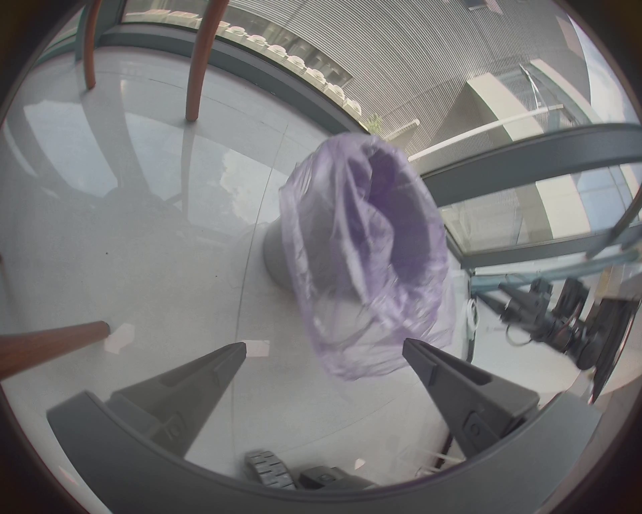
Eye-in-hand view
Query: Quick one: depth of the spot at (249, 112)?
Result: about 325 mm
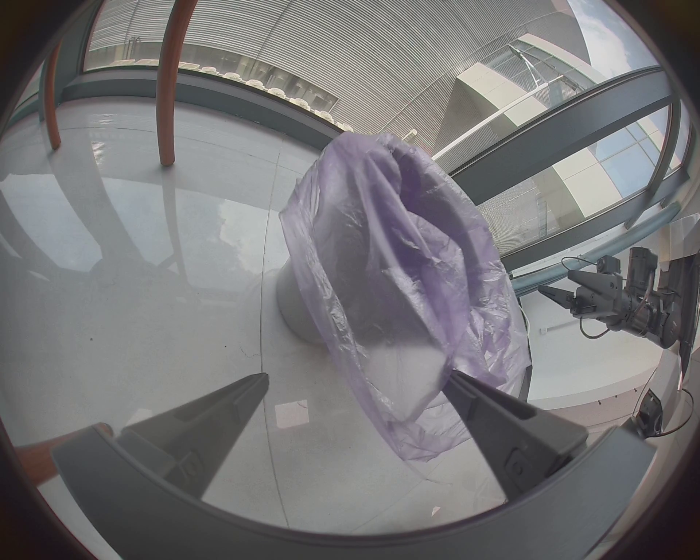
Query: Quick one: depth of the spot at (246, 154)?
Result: about 319 mm
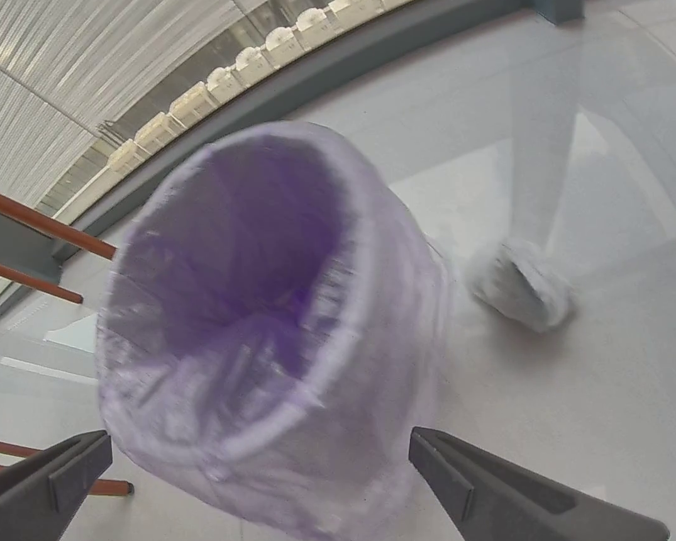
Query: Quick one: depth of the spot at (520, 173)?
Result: about 374 mm
